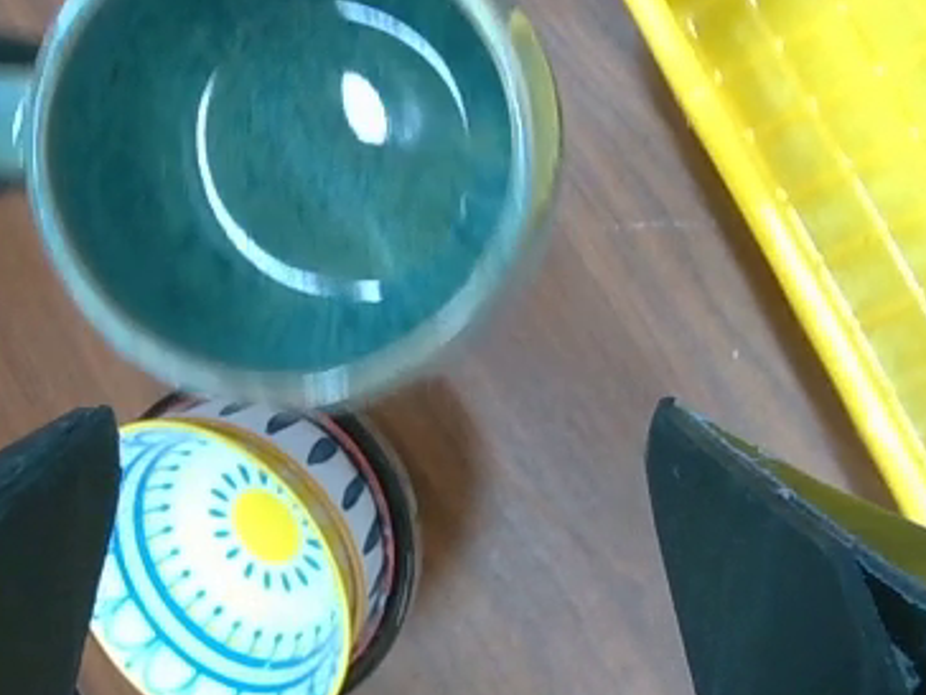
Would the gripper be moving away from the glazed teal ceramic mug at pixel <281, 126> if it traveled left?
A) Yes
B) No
B
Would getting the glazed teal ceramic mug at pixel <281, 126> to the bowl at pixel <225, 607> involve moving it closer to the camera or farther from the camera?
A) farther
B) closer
A
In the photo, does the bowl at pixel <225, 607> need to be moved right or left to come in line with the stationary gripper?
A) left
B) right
B
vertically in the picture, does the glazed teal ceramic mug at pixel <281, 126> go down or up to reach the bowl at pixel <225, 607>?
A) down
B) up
A
